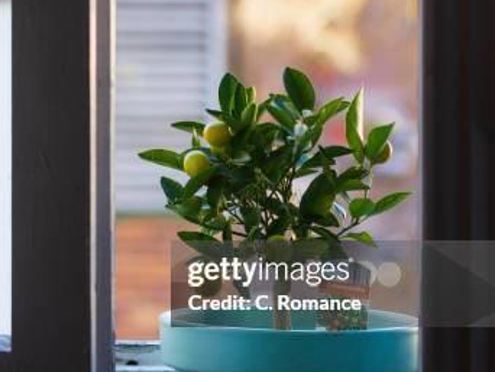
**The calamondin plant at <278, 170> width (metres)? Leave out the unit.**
0.21

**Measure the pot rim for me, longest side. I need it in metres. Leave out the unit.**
0.21

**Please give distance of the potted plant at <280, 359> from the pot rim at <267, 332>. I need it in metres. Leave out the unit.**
0.02

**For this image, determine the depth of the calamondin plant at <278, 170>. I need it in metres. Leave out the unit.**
1.53

